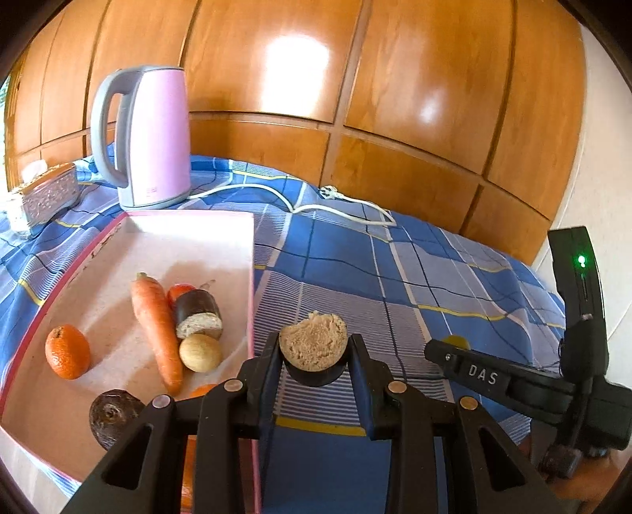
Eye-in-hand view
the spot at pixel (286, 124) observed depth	17.6 inches.
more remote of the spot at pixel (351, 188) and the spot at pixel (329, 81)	The spot at pixel (351, 188).
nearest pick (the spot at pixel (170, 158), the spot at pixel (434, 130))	The spot at pixel (170, 158).
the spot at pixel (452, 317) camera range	10.4 inches.
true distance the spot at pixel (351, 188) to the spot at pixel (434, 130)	9.7 inches.
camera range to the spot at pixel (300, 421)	5.3 inches.
